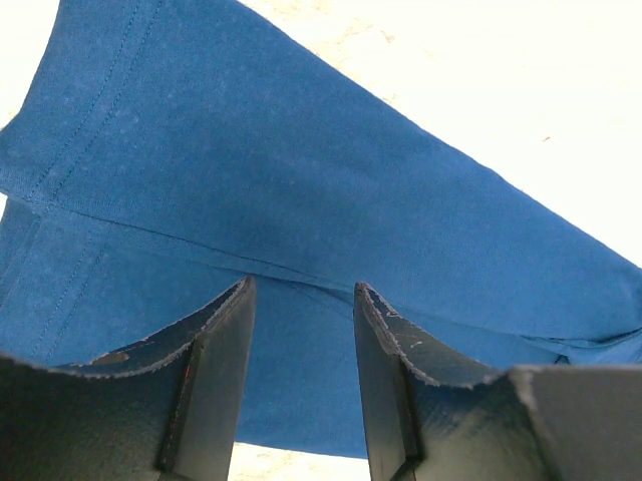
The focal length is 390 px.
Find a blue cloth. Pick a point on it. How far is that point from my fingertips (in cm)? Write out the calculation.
Where the fingertips would meet: pixel (303, 289), depth ≈ 14.9 cm
Blue cloth: pixel (186, 152), depth ≈ 17.9 cm
Forward = object depth − fingertip depth = 17.9 − 14.9 = 3.0 cm
Right of the fingertips ≈ -5.5 cm
Down from the fingertips ≈ -5.9 cm
Total distance = √(forward² + right² + down²) = √(3.0² + (-5.5)² + (-5.9)²) = 8.6 cm
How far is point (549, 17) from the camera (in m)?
0.240
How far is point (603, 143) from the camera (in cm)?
29.3
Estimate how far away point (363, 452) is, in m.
0.283
